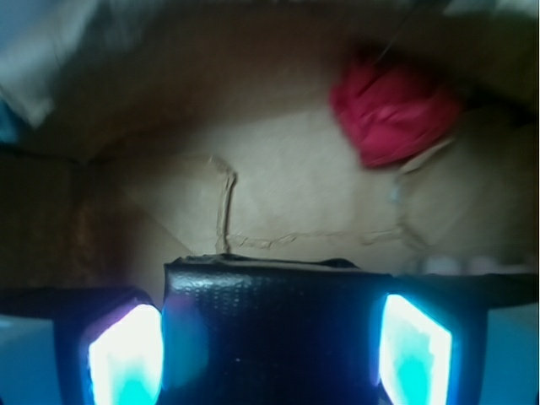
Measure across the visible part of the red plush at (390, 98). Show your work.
Real span ≈ 5.1 cm
Edges: (366, 57), (421, 150)
Span in the image = √((421 − 366)² + (150 − 57)²) = 108 px
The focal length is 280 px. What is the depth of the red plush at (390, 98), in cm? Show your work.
Depth = focal length × real span ÷ span in the image = 280 × 5.1 ÷ 108 = 13.2 cm
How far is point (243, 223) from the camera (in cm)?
17.5
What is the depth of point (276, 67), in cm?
14.8
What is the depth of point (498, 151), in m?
0.143
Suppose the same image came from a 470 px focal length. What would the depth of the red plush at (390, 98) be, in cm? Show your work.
Depth = focal length × real span ÷ span in the image = 470 × 5.1 ÷ 108 = 22.2 cm
